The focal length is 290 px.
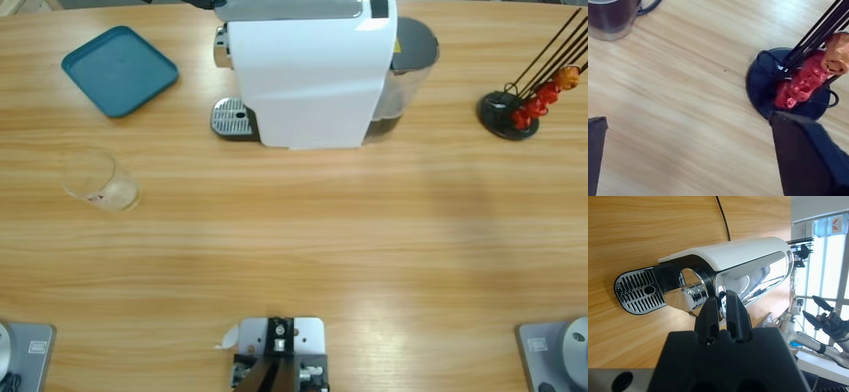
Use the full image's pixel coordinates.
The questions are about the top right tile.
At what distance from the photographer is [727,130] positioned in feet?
1.182

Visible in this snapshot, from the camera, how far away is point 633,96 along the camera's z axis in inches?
13.71

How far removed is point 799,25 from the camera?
44.6 centimetres

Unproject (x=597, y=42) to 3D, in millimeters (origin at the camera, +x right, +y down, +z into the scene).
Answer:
(-155, -70, 363)

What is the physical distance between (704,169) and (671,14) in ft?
0.707

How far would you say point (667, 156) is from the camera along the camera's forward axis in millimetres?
331

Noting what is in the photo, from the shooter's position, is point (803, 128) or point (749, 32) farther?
point (749, 32)

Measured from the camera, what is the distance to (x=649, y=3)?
40.4 cm

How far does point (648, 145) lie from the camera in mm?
330

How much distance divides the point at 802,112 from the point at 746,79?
83 millimetres

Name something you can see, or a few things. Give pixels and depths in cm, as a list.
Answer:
- black capsule rack [764, 84]: 38.6 cm

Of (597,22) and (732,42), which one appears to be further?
(732,42)

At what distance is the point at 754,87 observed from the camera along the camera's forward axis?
0.384m

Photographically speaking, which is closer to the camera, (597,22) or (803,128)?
(803,128)

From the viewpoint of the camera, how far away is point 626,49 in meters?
0.369

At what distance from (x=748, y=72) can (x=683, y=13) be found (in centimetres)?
12.2

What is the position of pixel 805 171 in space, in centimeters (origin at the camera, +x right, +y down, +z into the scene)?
(2.9, 2.5, 9.9)

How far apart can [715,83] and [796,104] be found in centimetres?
10.5
